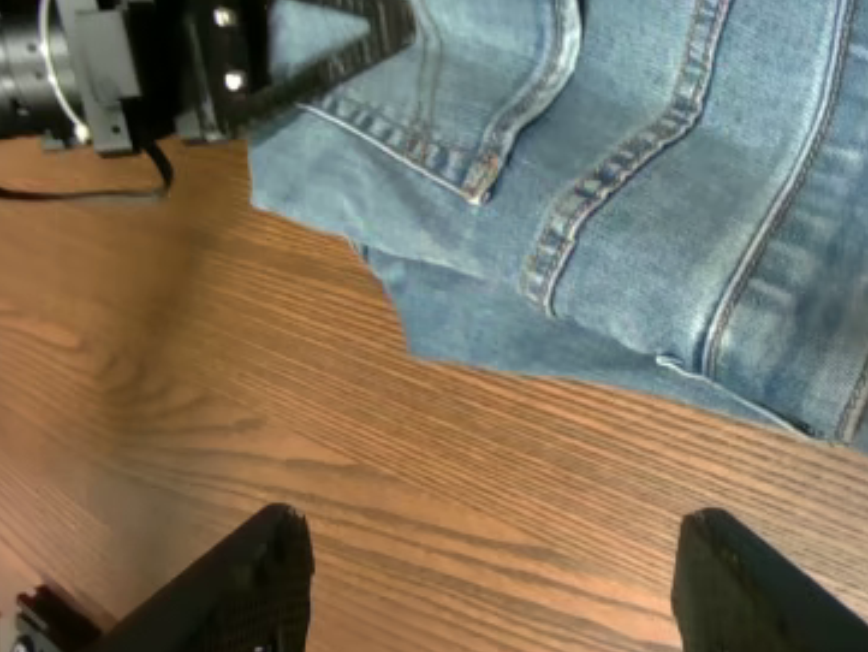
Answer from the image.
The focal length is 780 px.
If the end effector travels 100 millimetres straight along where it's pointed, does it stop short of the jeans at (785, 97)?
Yes
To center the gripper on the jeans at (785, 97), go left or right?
The answer is right.
